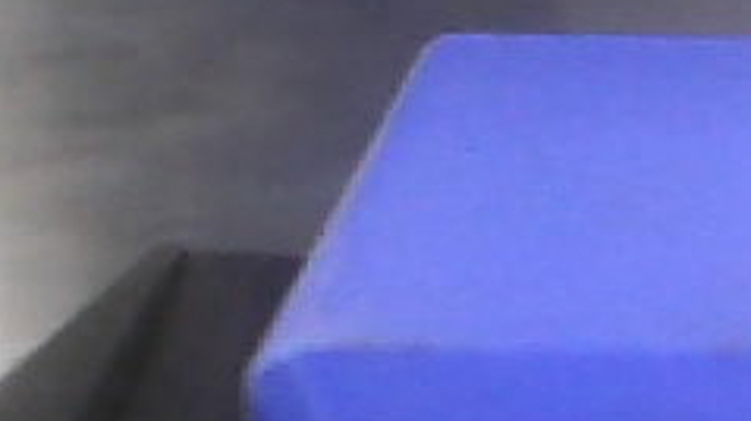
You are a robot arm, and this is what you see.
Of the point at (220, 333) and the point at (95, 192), the point at (95, 192) is lower.
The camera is 0.27 m above the table.
